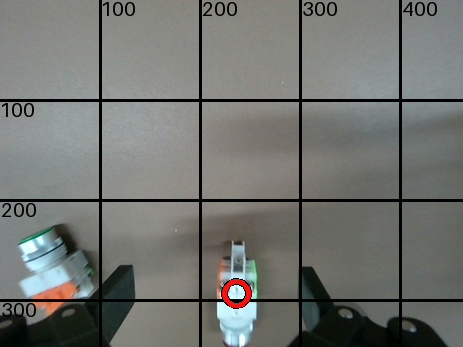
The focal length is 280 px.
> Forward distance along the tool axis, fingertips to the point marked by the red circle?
roughly 4.4 centimetres
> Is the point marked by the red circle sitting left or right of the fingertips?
right
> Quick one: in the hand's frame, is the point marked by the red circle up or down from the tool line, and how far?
3.0 centimetres down
